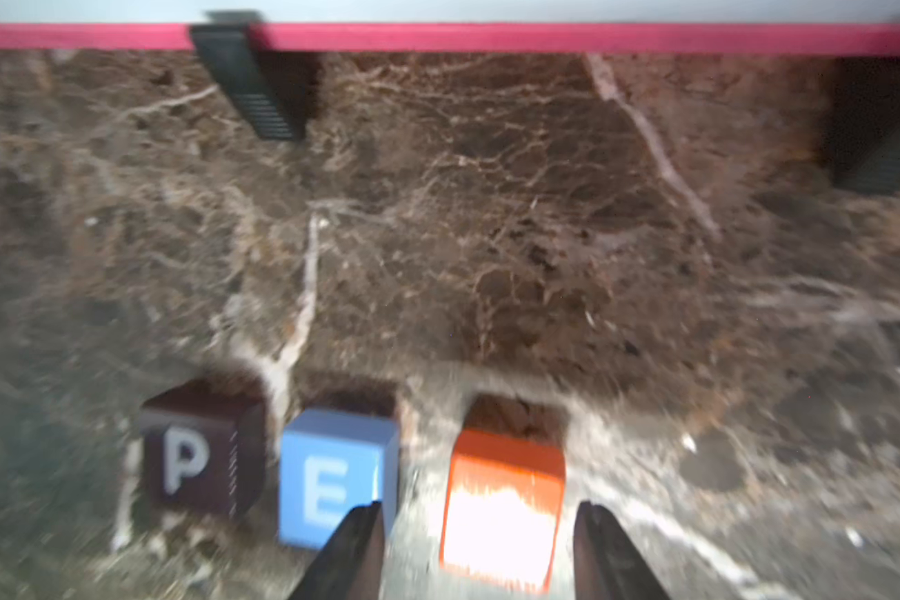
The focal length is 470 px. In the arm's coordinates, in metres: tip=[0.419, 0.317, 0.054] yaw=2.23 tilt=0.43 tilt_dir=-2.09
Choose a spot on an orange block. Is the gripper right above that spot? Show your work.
Orange block: at (506, 474)
Going straight down, the gripper lands at: (492, 469)
Gap right in the image ≈ 0.003 m
Gap up in the image ≈ -0.001 m
Image right, in the arm's axes = (cos(yaw), sin(yaw)) = (cos(2.23), sin(2.23)) = (-0.612, 0.790)
Image up, in the arm's axes = (-sin(yaw), cos(yaw)) = (-0.790, -0.612)
Move = gap right × image right + gap up × image up = 0.003 × (-0.612, 0.790) + (-0.001) × (-0.790, -0.612) = (-0.001, 0.003) m
Goal = tip + move = (0.419, 0.317) + (-0.001, 0.003) = (0.418, 0.320) m
Distance to move = √((-0.001)² + 0.003²) = 0.003 m
Lined up (within 0.02 m)? 0.003 < 0.02, so yes
